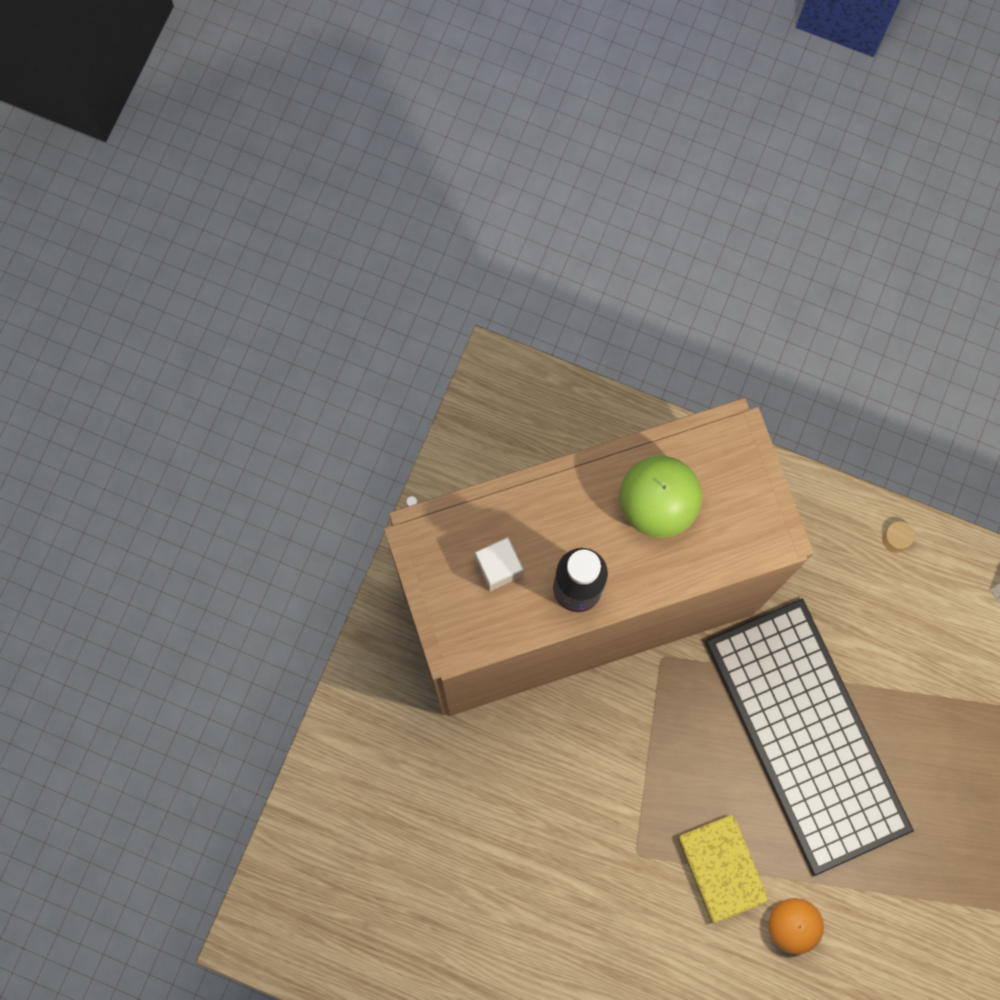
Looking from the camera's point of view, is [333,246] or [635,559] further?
[333,246]

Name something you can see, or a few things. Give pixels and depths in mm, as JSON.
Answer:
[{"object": "keyboard", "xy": [808, 737], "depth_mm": 2070}, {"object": "sponge", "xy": [723, 869], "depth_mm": 2029}]

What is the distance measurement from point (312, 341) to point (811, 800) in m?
1.298

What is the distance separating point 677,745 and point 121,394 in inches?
51.03

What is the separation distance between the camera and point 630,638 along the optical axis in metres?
1.923

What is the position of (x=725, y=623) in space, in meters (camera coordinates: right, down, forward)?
(0.271, 0.148, 2.107)

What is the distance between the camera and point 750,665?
2.088m

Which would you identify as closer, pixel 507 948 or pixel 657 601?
pixel 657 601

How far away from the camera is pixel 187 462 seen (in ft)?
9.587

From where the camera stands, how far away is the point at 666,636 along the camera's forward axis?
2.028 meters

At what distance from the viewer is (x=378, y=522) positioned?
2902 mm

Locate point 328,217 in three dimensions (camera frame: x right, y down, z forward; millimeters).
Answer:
(-295, -486, 3017)

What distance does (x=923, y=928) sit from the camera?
6.701 feet

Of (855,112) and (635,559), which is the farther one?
(855,112)

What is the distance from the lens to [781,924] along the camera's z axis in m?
1.992

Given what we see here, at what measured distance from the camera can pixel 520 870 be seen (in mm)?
2054

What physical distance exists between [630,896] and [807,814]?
0.748 feet

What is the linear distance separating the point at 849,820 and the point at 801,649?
0.207 m
